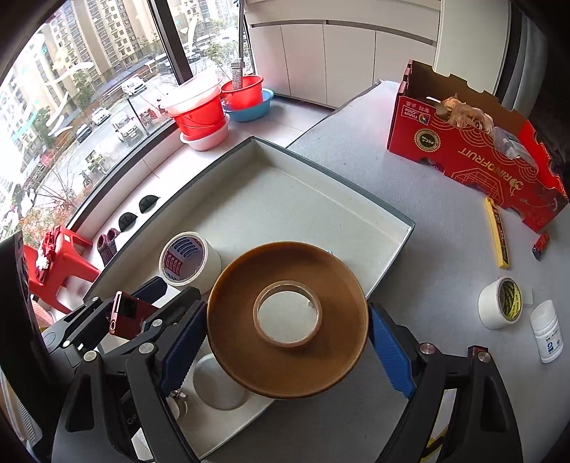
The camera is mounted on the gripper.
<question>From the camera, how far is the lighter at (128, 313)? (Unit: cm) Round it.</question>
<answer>12 cm</answer>
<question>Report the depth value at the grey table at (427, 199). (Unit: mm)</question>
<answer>212 mm</answer>
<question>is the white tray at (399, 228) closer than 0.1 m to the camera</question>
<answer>No</answer>
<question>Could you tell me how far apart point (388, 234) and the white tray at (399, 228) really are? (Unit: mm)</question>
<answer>18 mm</answer>
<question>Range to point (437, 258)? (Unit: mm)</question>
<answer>180 mm</answer>
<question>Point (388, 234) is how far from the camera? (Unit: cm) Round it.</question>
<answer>19 cm</answer>
